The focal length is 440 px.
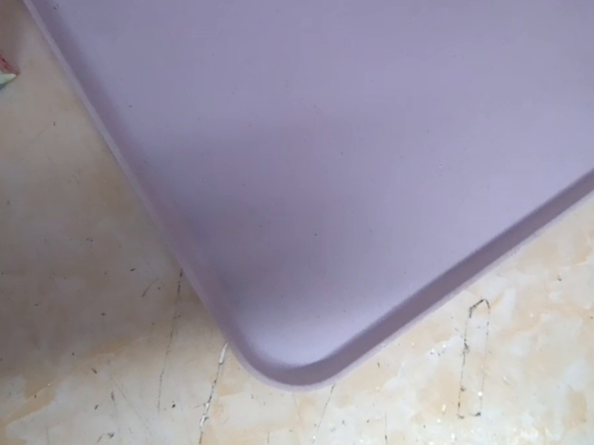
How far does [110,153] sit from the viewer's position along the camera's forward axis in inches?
8.96

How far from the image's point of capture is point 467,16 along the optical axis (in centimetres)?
23.2

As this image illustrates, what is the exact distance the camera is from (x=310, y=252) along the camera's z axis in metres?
0.218

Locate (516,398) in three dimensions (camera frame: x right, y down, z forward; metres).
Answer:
(0.114, 0.086, 0.210)

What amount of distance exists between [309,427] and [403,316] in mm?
68

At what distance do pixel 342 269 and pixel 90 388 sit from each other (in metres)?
0.123

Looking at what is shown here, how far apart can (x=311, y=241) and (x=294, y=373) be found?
0.059 metres

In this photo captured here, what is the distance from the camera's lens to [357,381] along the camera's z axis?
0.212 m

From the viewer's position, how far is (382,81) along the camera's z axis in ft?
0.747

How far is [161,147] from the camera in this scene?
225mm

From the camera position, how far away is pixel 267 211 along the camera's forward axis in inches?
8.69

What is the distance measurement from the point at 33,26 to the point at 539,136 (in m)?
0.253

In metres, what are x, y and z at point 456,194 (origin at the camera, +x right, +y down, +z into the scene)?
(0.084, -0.013, 0.220)

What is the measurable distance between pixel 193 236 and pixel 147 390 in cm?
6.9

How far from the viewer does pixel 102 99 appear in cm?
22.8

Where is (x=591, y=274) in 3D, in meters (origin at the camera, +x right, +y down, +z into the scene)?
(0.161, 0.026, 0.218)

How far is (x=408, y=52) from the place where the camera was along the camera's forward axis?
0.229 metres

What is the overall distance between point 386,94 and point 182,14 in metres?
0.105
